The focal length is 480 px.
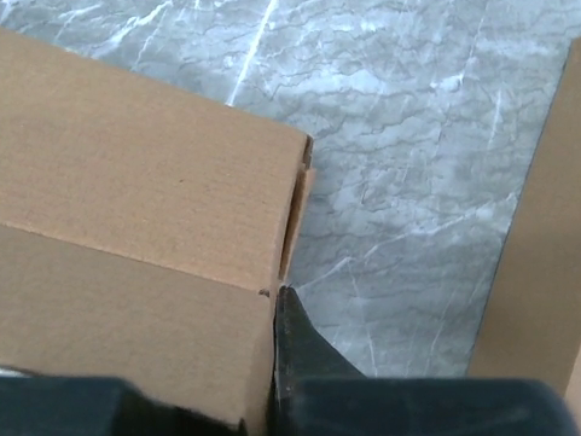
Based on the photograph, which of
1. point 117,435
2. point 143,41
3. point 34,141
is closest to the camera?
point 117,435

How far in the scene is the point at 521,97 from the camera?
239mm

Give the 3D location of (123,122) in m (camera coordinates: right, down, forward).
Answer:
(-0.051, -0.029, 0.146)

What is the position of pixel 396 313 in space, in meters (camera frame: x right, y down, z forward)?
(0.052, 0.047, 0.232)

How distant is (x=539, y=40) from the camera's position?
0.24 metres

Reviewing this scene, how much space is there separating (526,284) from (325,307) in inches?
3.63

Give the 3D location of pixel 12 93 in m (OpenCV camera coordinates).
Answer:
(-0.081, -0.036, 0.140)

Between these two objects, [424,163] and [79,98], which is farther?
[424,163]

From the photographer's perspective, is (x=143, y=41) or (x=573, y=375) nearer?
(x=573, y=375)

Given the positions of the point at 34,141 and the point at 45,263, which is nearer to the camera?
the point at 45,263

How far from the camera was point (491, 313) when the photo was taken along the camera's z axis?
23.1 cm

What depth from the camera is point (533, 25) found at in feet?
0.79

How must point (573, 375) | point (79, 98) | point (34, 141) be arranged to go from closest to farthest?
point (34, 141) < point (79, 98) < point (573, 375)

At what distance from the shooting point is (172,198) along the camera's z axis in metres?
0.12

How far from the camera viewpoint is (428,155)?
23.4 cm

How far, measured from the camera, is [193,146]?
0.15m

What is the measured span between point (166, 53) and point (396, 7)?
112 mm

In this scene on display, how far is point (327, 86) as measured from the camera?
0.753 feet

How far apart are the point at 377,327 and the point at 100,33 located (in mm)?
190

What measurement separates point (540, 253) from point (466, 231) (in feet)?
0.12

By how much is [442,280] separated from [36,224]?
190 mm

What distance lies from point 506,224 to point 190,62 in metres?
0.17

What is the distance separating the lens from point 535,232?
0.717 ft
